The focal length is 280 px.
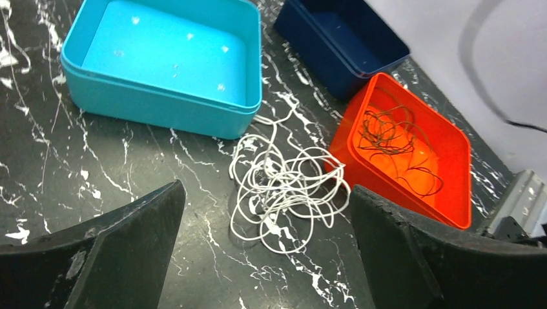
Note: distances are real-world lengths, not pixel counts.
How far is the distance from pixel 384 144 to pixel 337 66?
0.140m

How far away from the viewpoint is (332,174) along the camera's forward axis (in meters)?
0.296

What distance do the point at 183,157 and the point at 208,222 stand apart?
0.074 metres

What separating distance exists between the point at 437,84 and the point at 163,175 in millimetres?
608

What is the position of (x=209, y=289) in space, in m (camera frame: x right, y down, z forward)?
(-0.056, 0.118, 0.242)

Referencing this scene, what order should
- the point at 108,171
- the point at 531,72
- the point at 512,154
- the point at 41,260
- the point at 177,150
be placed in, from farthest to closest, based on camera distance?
1. the point at 512,154
2. the point at 531,72
3. the point at 177,150
4. the point at 108,171
5. the point at 41,260

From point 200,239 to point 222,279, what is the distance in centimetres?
4.2

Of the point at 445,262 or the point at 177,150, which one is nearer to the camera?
the point at 445,262

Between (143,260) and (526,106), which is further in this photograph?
(526,106)

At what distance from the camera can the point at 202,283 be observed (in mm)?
242

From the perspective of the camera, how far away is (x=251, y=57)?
368mm

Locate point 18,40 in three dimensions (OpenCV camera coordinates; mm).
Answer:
(-259, -115, 277)

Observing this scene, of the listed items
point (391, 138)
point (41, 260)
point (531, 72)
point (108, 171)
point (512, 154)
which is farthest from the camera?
point (512, 154)

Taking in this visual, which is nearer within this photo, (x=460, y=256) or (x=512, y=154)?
(x=460, y=256)

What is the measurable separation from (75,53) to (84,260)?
270 millimetres

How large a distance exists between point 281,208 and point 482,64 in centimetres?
55.9

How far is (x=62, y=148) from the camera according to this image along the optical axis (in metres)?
0.246

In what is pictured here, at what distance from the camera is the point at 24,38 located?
281 mm

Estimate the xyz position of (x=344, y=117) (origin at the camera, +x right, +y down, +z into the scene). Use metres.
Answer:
(0.105, -0.054, 0.415)

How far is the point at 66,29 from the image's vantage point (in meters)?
0.305

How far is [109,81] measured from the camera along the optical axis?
239 mm

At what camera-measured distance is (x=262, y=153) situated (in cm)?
33.2

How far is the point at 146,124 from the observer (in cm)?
29.1
